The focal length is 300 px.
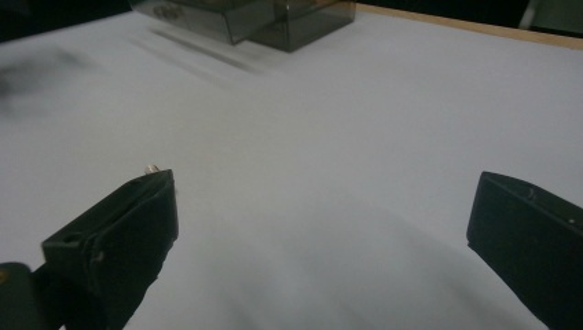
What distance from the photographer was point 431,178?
0.190 m

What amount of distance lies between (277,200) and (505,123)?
0.185m

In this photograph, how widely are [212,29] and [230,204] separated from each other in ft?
0.660

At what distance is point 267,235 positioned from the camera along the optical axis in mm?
167

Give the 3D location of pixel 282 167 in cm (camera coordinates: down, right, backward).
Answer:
(0.2, -0.6, -20.7)

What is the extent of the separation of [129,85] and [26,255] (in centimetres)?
20.0

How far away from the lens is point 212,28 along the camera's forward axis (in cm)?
29.7

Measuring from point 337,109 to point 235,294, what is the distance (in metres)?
0.170

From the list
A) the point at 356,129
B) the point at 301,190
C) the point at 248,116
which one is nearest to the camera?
the point at 301,190

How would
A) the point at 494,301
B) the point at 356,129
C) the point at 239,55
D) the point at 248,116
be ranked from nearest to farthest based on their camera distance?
the point at 494,301, the point at 356,129, the point at 248,116, the point at 239,55

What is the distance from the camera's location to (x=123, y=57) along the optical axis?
0.375 meters

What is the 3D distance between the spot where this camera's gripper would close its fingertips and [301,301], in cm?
6.3

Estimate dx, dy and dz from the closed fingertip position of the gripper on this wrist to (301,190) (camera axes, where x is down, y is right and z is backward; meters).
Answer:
(0.010, -0.002, -0.077)

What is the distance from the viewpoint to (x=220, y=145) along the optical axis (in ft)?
0.753

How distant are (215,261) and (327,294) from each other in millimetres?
60

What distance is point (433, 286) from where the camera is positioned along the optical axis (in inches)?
5.49

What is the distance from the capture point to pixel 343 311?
134 mm

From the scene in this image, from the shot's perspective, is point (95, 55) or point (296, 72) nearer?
point (296, 72)

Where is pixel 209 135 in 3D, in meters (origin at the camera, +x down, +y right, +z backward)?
(-0.023, -0.065, -0.240)

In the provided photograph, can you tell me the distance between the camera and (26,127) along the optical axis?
0.879 ft

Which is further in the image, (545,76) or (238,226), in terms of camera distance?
(545,76)

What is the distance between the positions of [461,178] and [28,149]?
328 millimetres

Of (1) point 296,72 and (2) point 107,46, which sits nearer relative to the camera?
(1) point 296,72

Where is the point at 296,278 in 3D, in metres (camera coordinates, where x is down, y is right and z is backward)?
(0.056, 0.003, -0.147)

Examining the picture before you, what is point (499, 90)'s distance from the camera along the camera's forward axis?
26.1cm

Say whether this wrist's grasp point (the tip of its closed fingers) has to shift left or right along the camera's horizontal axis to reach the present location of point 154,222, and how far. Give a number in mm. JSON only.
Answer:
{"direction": "left", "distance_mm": 43}

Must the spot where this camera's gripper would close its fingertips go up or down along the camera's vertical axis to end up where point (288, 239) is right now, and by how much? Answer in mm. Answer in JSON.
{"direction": "down", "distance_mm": 35}
